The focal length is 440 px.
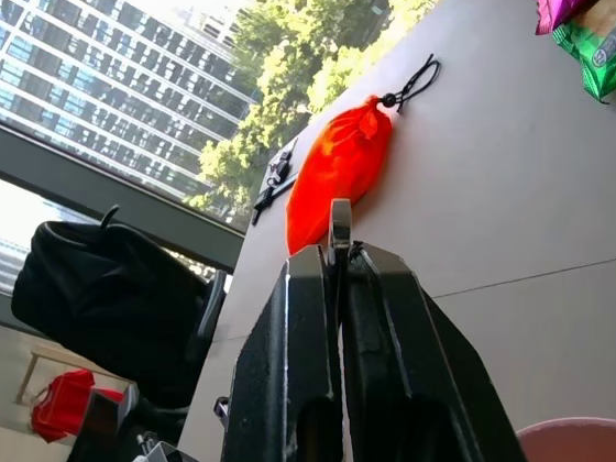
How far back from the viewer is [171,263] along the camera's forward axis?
3.447 feet

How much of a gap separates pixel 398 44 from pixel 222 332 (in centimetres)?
52.4

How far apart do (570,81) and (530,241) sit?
122mm

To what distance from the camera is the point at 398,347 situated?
0.208 ft

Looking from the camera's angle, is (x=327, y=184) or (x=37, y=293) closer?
(x=327, y=184)

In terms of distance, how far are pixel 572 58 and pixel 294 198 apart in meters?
0.331

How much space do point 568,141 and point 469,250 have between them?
0.094 m

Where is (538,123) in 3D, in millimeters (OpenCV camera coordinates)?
(163, -76, 315)

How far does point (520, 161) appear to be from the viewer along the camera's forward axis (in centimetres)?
31.4

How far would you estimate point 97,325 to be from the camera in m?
0.971

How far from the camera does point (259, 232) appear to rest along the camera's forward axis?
798mm

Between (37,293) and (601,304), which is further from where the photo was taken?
(37,293)

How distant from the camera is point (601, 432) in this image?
147 mm

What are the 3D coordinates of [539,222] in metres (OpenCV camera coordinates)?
(0.144, -0.005, 0.278)

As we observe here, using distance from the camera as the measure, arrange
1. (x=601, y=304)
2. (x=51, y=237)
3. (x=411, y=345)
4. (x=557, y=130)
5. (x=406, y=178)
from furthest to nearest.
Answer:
(x=51, y=237) → (x=406, y=178) → (x=557, y=130) → (x=601, y=304) → (x=411, y=345)

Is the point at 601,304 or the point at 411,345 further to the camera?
the point at 601,304

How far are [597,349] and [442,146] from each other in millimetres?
237

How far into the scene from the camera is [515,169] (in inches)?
12.39

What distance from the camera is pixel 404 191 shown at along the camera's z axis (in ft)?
1.441

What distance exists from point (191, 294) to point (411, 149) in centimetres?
74.2

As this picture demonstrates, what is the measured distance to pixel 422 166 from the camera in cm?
42.8

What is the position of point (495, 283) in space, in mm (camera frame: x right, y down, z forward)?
(121, 34, 287)

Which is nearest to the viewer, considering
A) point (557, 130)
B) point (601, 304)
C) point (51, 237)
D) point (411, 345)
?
point (411, 345)
